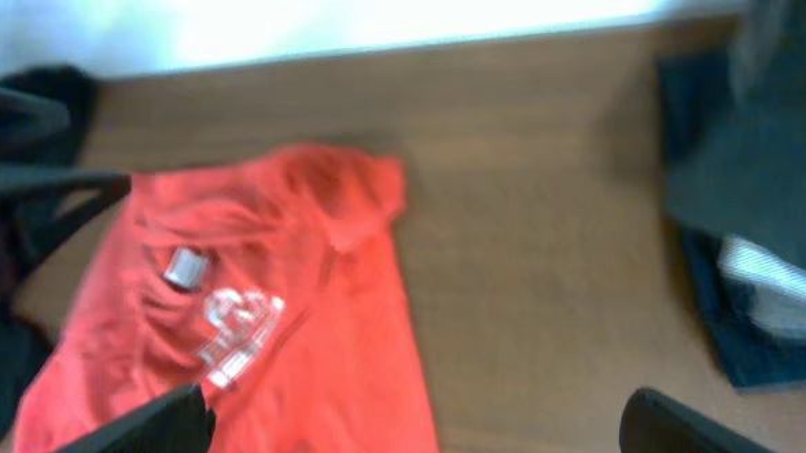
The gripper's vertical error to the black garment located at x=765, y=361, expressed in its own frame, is 4.9 inches down.
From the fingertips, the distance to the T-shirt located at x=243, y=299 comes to 15.3 inches.
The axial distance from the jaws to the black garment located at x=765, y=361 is 6.7 inches.
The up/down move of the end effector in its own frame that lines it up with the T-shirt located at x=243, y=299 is 6.4 inches down.
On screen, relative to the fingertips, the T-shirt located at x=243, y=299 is higher.
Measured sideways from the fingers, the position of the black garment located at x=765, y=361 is 9.3 inches right.
